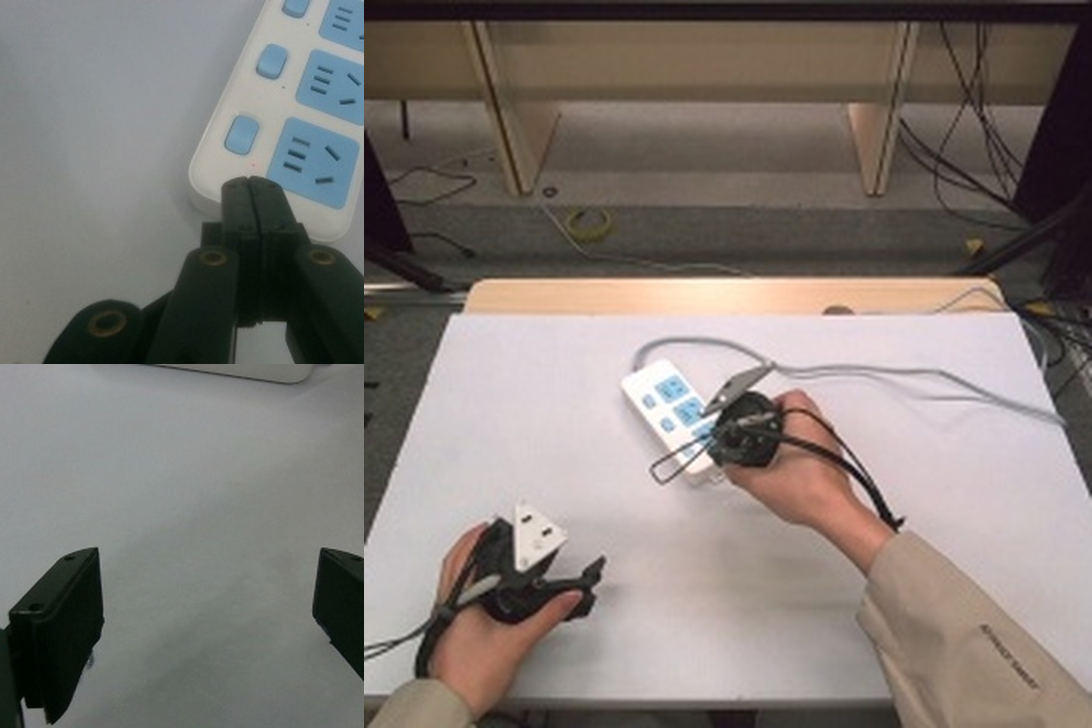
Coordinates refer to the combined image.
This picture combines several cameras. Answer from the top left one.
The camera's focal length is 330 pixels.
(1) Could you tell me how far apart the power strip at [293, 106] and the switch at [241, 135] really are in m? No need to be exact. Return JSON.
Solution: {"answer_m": 0.03}
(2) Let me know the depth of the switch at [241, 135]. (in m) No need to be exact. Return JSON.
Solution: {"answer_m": 0.14}
